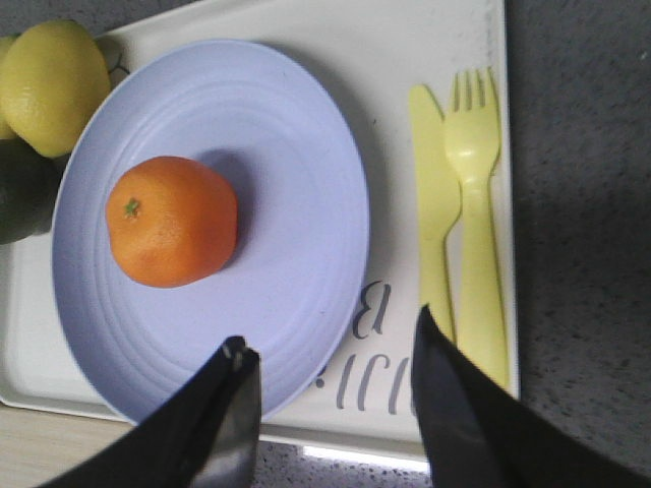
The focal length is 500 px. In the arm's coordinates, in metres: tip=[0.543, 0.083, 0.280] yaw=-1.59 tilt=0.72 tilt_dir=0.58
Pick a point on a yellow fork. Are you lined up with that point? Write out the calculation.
Yellow fork: pixel (478, 203)
Where the gripper would land if lowered vertically: (468, 354)
Error right in the image: about 0.014 m
Error up in the image: about 0.070 m
Image right, in the arm's axes = (cos(yaw), sin(yaw)) = (cos(-1.59), sin(-1.59)) = (-0.019, -1.000)
Image up, in the arm's axes = (-sin(yaw), cos(yaw)) = (1.000, -0.019)
Move = error right * image right + error up * image up = 0.014 * (-0.019, -1.000) + 0.070 * (1.000, -0.019) = (0.070, -0.015) m
Goal = tip + move = (0.543, 0.083) + (0.070, -0.015) = (0.613, 0.068) m
Length of the move = sqrt(0.070^2 + (-0.015)^2) = 0.072 m
Lined up (within 0.02 m)? 0.072 >= 0.02, so no
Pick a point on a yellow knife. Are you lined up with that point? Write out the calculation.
Yellow knife: pixel (433, 215)
Where the gripper would land if lowered vertically: (468, 354)
Error right in the image: about -0.009 m
Error up in the image: about 0.068 m
Image right, in the arm's axes = (cos(yaw), sin(yaw)) = (cos(-1.59), sin(-1.59)) = (-0.019, -1.000)
Image up, in the arm's axes = (-sin(yaw), cos(yaw)) = (1.000, -0.019)
Move = error right * image right + error up * image up = -0.009 * (-0.019, -1.000) + 0.068 * (1.000, -0.019) = (0.068, 0.008) m
Goal = tip + move = (0.543, 0.083) + (0.068, 0.008) = (0.611, 0.091) m
Length of the move = sqrt(0.068^2 + 0.008^2) = 0.068 m
Lined up (within 0.02 m)? 0.068 >= 0.02, so no
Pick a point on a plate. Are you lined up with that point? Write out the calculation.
Plate: pixel (295, 203)
Where the gripper would land if lowered vertically: (468, 354)
Error right in the image: about -0.089 m
Error up in the image: about 0.085 m
Image right, in the arm's axes = (cos(yaw), sin(yaw)) = (cos(-1.59), sin(-1.59)) = (-0.019, -1.000)
Image up, in the arm's axes = (-sin(yaw), cos(yaw)) = (1.000, -0.019)
Move = error right * image right + error up * image up = -0.089 * (-0.019, -1.000) + 0.085 * (1.000, -0.019) = (0.087, 0.087) m
Goal = tip + move = (0.543, 0.083) + (0.087, 0.087) = (0.630, 0.170) m
Length of the move = sqrt(0.087^2 + 0.087^2) = 0.123 m
Lined up (within 0.02 m)? 0.123 >= 0.02, so no
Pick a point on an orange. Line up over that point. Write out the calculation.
Orange: pixel (172, 221)
Where the gripper would land if lowered vertically: (468, 354)
Error right in the image: about -0.122 m
Error up in the image: about 0.066 m
Image right, in the arm's axes = (cos(yaw), sin(yaw)) = (cos(-1.59), sin(-1.59)) = (-0.019, -1.000)
Image up, in the arm's axes = (-sin(yaw), cos(yaw)) = (1.000, -0.019)
Move = error right * image right + error up * image up = -0.122 * (-0.019, -1.000) + 0.066 * (1.000, -0.019) = (0.068, 0.121) m
Goal = tip + move = (0.543, 0.083) + (0.068, 0.121) = (0.611, 0.204) m
Length of the move = sqrt(0.068^2 + 0.121^2) = 0.139 m
Lined up before the move (within 0.02 m)? 0.139 >= 0.02, so no
